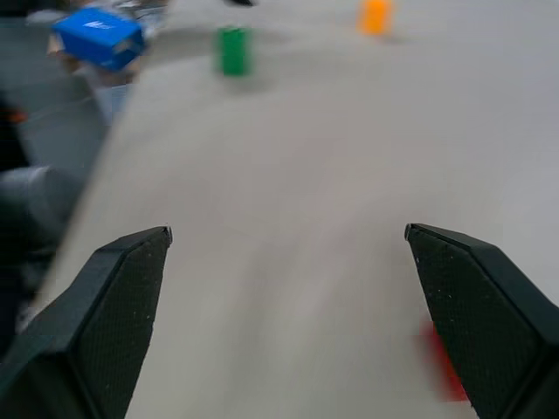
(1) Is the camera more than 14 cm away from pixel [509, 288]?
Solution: No.
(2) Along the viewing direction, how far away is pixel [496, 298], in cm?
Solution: About 6.4 cm.
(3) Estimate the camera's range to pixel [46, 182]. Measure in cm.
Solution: About 38.5 cm.
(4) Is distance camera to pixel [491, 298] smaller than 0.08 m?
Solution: Yes.
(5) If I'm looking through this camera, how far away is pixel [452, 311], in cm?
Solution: About 7.9 cm.
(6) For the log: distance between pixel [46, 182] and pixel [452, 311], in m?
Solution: About 0.430 m.
